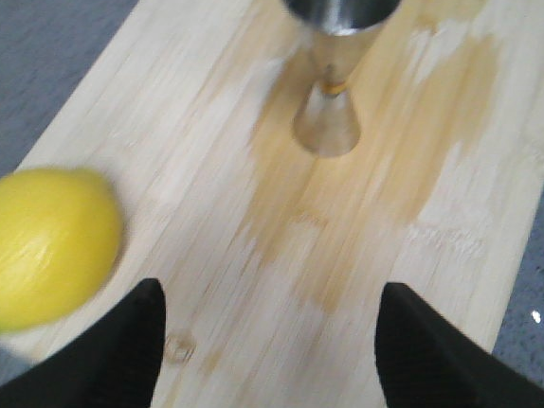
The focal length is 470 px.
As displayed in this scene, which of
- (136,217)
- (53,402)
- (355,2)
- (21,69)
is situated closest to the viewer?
(53,402)

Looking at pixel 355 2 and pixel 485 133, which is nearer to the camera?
pixel 355 2

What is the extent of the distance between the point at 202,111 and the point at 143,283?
190 millimetres

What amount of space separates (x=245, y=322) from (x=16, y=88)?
22.0 centimetres

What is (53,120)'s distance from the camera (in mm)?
281

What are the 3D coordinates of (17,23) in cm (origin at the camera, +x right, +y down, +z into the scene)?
(-18.1, -12.9, 33.1)

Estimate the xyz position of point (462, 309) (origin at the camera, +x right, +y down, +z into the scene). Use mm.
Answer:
(97, 53, 242)

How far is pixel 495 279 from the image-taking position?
24.7cm

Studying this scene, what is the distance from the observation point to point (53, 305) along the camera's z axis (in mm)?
208

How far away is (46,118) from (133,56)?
0.069 metres

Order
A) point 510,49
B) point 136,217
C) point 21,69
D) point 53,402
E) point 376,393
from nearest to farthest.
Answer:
point 53,402 < point 376,393 < point 136,217 < point 510,49 < point 21,69

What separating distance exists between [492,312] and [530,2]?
20.8 cm

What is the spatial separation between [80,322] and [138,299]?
0.165m

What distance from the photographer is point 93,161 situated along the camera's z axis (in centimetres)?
27.2

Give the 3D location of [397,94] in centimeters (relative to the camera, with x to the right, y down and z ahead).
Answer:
(7.7, -6.8, 28.4)

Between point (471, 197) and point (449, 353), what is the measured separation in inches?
7.76

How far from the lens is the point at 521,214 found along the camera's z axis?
0.845 feet

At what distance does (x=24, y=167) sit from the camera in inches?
10.70

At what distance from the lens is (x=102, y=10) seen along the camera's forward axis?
332 mm

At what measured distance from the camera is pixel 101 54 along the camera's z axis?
0.977 ft

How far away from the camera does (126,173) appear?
27.0 cm

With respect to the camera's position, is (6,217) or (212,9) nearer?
(6,217)

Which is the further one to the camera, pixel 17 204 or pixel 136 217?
pixel 136 217
